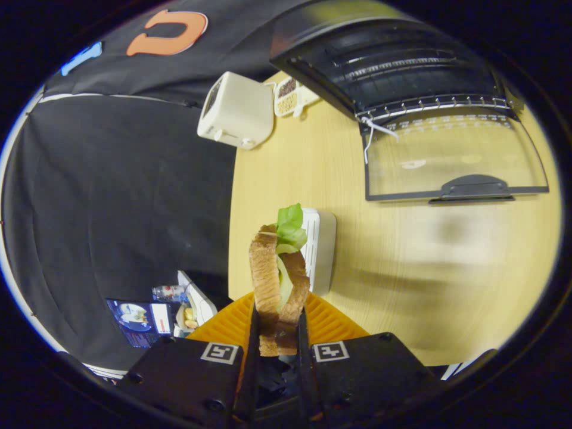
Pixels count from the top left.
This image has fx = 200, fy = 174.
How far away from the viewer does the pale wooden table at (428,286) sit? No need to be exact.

17 cm

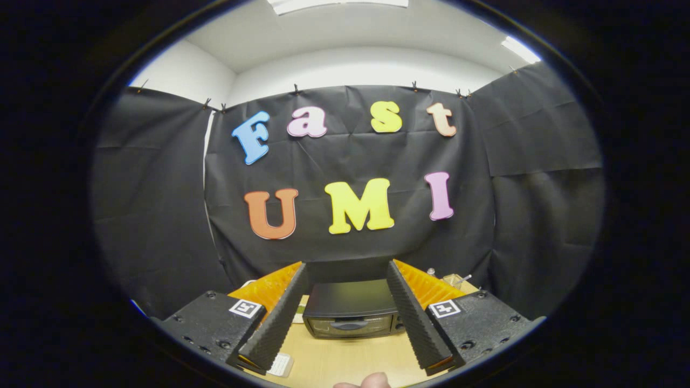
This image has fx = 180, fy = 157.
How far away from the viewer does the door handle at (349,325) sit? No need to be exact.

39 cm

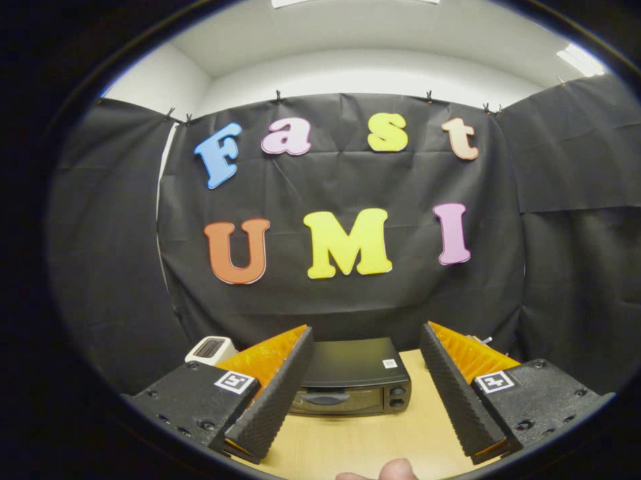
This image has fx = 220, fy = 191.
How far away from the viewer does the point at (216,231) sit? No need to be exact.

94 cm

